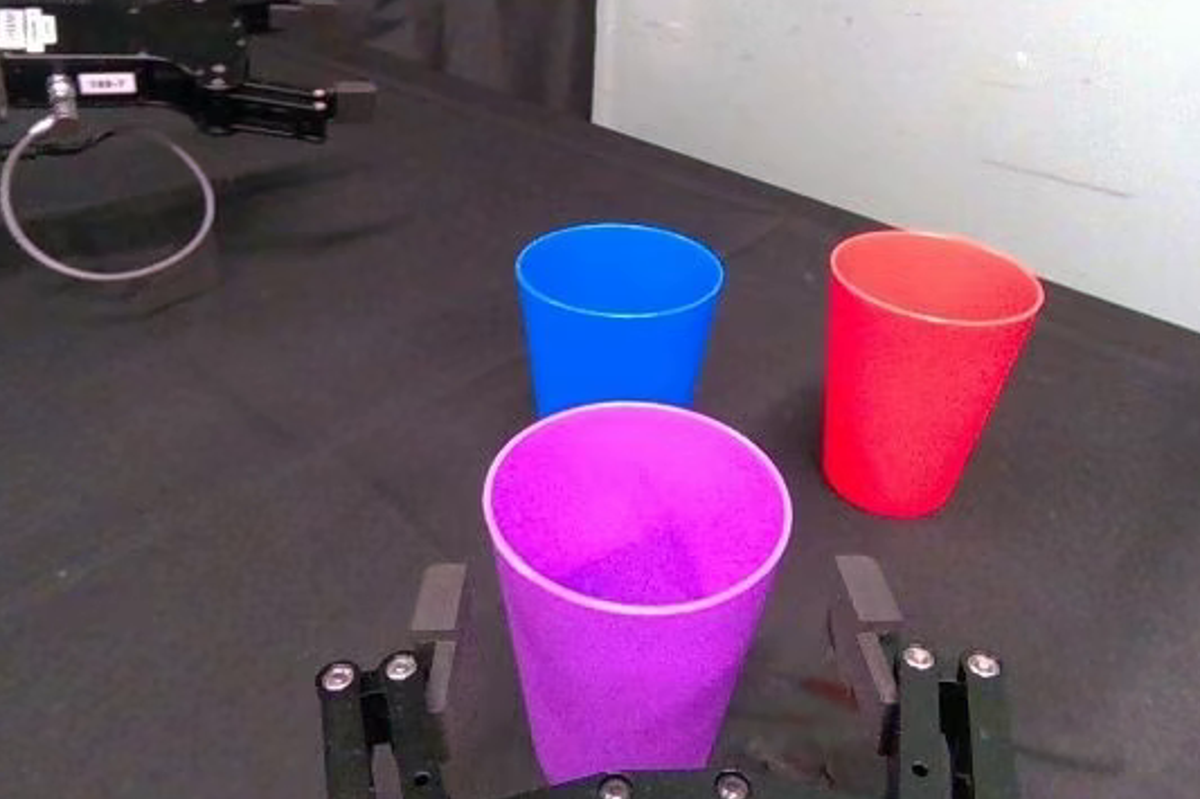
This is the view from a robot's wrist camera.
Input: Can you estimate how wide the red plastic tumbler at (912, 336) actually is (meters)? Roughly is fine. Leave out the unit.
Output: 0.05
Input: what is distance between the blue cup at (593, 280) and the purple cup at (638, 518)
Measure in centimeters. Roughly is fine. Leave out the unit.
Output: 11
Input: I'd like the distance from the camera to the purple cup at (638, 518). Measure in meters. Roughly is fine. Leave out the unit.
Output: 0.22
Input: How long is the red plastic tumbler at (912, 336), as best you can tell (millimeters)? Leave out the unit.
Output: 94
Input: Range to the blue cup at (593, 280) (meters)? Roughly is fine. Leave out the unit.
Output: 0.31
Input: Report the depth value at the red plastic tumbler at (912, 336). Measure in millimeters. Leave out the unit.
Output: 252
